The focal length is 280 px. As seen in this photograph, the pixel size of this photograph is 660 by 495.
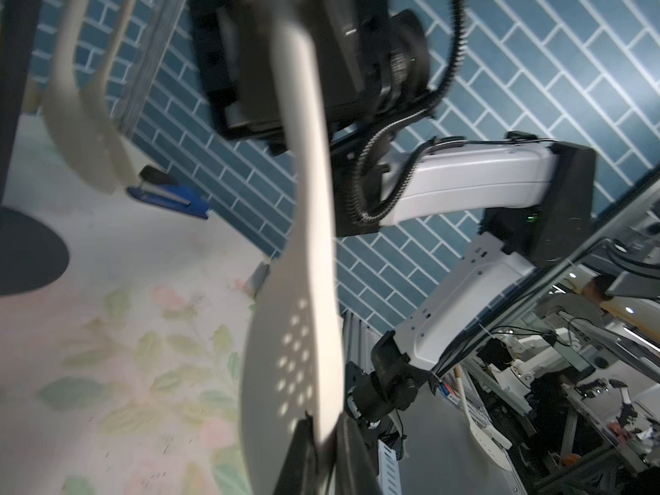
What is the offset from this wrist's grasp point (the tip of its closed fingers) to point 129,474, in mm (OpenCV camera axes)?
(-169, 125, 128)

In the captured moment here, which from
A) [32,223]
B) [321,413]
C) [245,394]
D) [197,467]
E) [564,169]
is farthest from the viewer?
[32,223]

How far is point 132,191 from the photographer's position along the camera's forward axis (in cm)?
49.2

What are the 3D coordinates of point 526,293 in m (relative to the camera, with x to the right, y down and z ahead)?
(0.502, 0.112, 0.718)

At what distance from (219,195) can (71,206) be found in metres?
0.364

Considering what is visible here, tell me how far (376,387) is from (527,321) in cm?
53.9

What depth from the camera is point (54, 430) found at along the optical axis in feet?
0.692

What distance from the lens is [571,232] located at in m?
0.324

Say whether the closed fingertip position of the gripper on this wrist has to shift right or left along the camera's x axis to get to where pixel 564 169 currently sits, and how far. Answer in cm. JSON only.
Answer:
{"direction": "right", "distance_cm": 23.6}

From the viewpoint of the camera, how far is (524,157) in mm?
285

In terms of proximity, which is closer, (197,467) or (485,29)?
(197,467)

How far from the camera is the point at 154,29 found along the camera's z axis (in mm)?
612

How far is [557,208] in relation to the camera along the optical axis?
303mm

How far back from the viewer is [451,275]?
39.5 centimetres

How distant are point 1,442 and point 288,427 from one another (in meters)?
0.258

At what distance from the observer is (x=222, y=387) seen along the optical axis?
0.337 meters

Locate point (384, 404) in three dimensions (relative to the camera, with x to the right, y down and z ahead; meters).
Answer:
(0.085, 0.234, 0.428)

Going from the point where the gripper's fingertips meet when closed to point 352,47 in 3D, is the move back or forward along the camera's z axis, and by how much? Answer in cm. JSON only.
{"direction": "forward", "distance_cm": 3.5}

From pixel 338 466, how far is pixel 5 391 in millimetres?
304

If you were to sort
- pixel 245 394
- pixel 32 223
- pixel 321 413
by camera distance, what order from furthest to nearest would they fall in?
1. pixel 32 223
2. pixel 245 394
3. pixel 321 413

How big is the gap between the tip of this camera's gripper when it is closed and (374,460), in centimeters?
39.7

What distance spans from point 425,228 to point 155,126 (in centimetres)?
71.4

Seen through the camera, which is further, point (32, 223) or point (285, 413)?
point (32, 223)

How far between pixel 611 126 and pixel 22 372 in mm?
967

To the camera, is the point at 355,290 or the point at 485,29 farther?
the point at 355,290

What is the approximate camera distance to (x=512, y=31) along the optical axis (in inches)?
22.36

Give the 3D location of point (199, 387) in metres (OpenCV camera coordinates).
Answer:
(-0.156, 0.156, 0.318)
